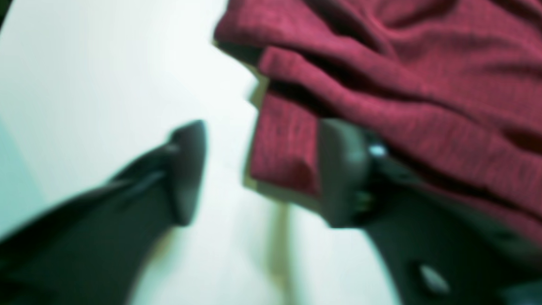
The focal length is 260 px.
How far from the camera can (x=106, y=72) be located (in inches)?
6.72

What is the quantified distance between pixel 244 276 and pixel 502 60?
0.725 ft

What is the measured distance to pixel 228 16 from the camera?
17.3cm

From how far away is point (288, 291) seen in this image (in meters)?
0.151

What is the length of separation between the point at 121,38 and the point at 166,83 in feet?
0.154

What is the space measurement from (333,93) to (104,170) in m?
0.152

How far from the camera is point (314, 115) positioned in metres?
0.164

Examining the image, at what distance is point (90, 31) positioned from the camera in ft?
0.572

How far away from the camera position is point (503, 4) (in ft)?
0.604

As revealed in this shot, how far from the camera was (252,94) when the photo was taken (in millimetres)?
170

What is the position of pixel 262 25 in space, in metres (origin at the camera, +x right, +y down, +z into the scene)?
(-0.006, -0.082, 0.165)

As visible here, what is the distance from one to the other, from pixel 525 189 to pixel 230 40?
0.669 feet

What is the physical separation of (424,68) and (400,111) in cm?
4.8

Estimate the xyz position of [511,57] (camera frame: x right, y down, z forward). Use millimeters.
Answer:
(163, -65, 174)

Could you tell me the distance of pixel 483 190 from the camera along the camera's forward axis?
0.498 ft

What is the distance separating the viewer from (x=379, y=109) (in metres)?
0.155

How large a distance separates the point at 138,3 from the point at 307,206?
0.598 feet

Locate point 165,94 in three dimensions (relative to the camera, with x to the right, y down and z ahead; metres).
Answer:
(-0.070, -0.039, 0.169)
